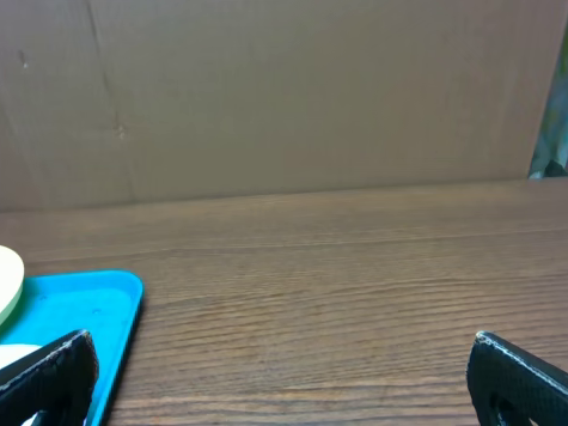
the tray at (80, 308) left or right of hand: left
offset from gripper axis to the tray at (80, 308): left by 20.5 cm, then down by 18.4 cm
